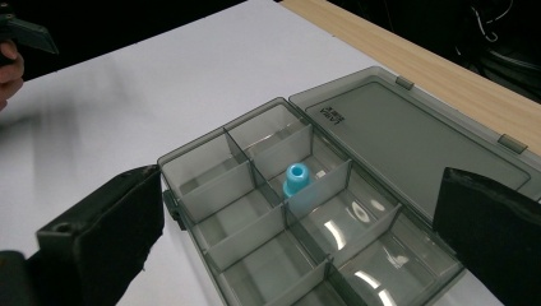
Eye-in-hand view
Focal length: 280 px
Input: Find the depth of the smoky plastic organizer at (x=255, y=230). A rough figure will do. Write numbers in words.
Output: twenty centimetres
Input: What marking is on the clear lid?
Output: Small dark lettering
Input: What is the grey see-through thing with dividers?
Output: Organizer
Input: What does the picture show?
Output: An open, smoky see-through plastic case with divided compartments sits on a white surface between black gripper jaws, with a small light blue piece inside it.
